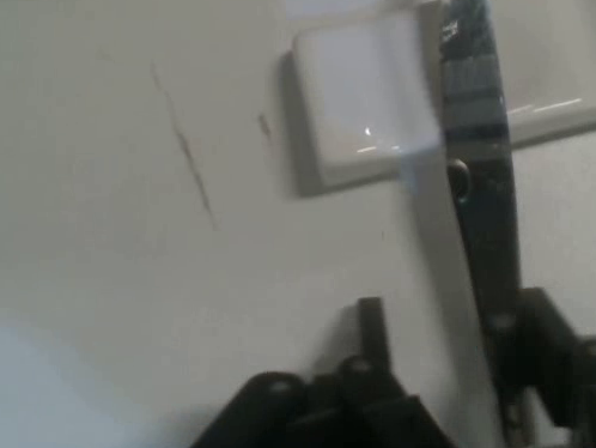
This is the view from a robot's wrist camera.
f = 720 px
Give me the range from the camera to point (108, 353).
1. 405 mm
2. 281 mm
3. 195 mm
3
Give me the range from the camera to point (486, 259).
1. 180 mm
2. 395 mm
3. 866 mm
1
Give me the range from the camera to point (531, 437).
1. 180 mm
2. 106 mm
1
